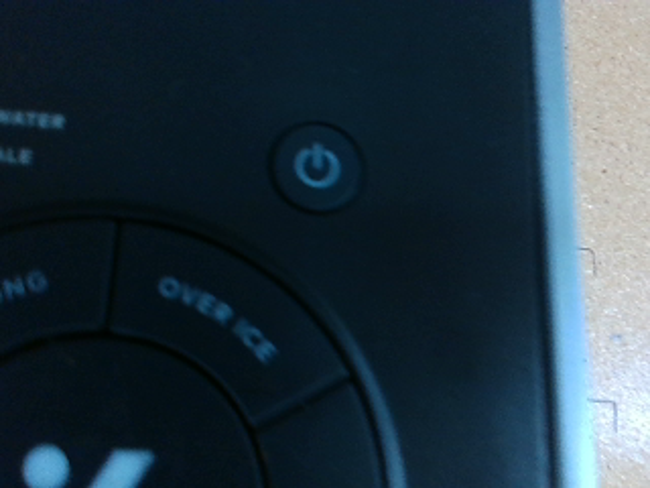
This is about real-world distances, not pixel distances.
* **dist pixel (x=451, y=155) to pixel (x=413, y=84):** 0.4 inches.
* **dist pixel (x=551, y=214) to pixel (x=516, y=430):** 1.1 inches.
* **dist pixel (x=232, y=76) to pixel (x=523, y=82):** 1.6 inches.
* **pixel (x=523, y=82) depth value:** 3.5 inches.
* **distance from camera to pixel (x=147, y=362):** 2.8 inches.
